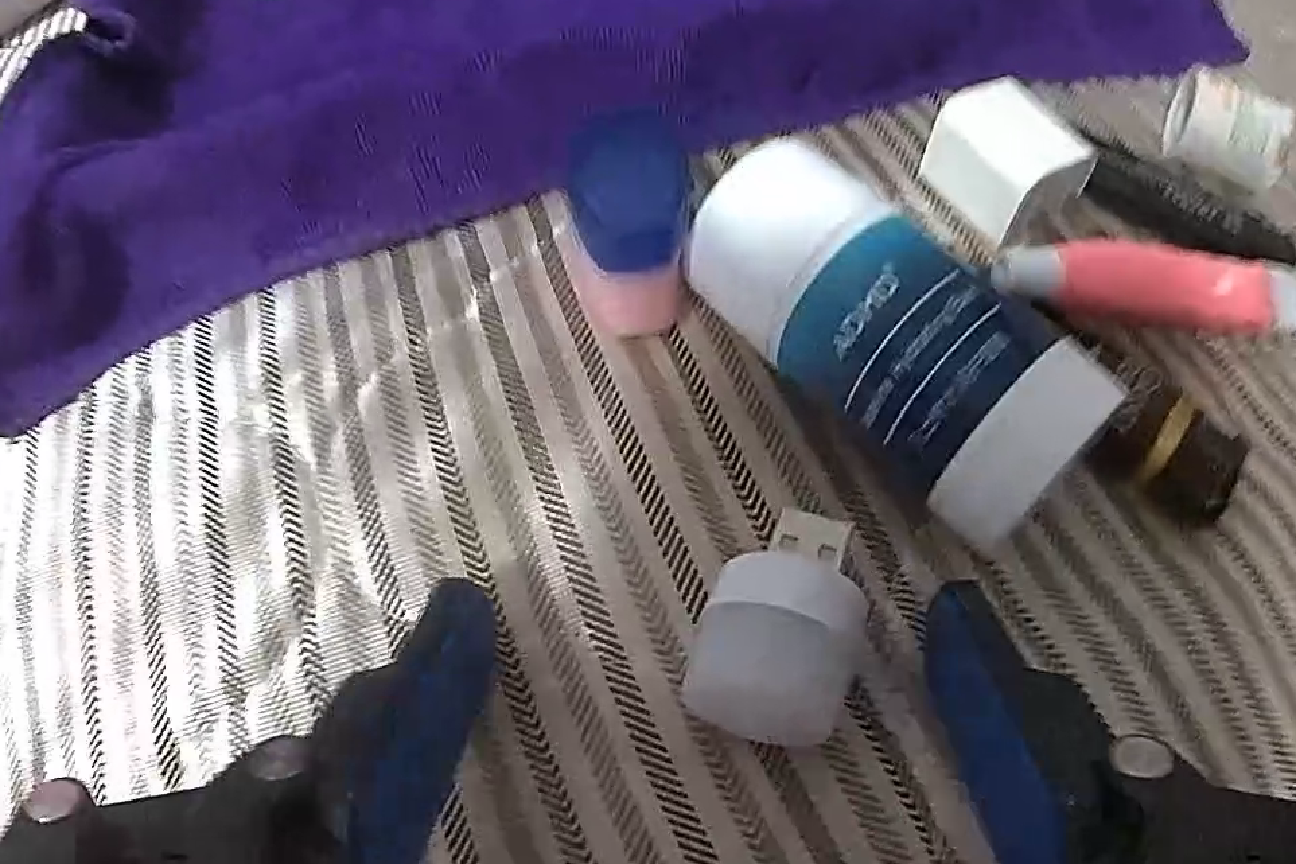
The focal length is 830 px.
**Question:** If the camera panned left, would the dark brown bottle at pixel [1180, 451]'s distance from the centre of the view grow?
A) yes B) no
**Answer:** A) yes

**Question:** If the image were spun half a turn in its own plane, would the white USB night light lie to the right or left of the dark brown bottle at pixel [1180, 451]?
A) left B) right
**Answer:** B) right

**Question:** In a mirror-image copy of the picture, is the blue-capped pink bottle at pixel [629, 226] farther left than the white charger?
A) no B) yes
**Answer:** A) no

**Question:** If someone blew on the blue-white tube from the side facing away from the middle of the photo, which way would it drift in the image, left or right?
A) right B) left
**Answer:** B) left

**Question:** To push the blue-white tube off the farther of the photo's left and right edges, which side of it do I poke, right or left?
A) left B) right
**Answer:** B) right

